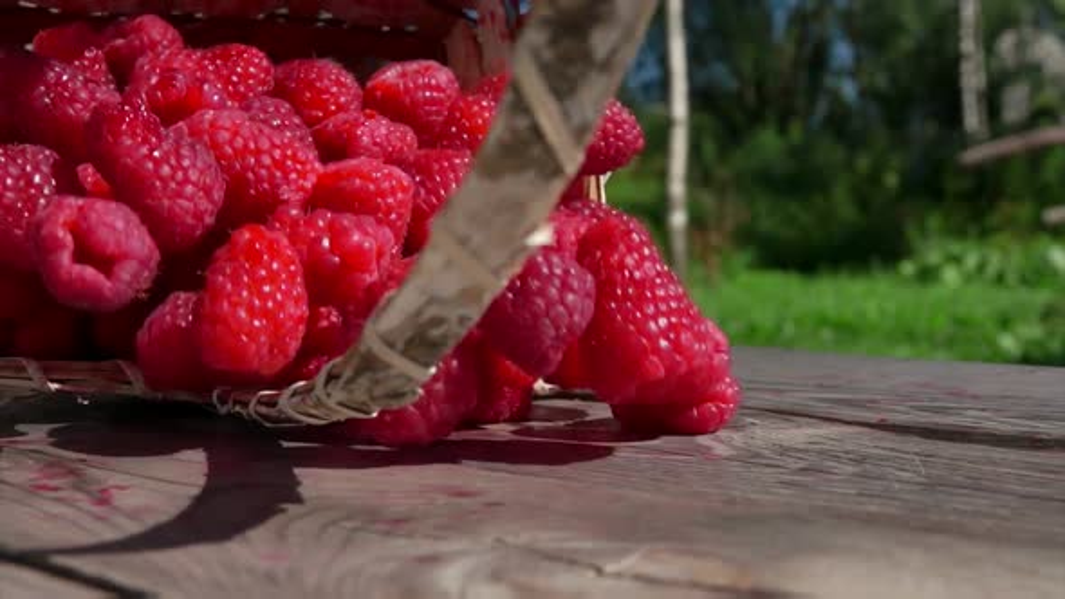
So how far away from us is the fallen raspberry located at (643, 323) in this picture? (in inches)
10.8 inches
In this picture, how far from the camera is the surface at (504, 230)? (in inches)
8.3 inches
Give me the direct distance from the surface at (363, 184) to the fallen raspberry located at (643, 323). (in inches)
1.8 inches
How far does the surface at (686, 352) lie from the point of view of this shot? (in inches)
10.9 inches
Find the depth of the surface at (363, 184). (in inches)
11.1 inches
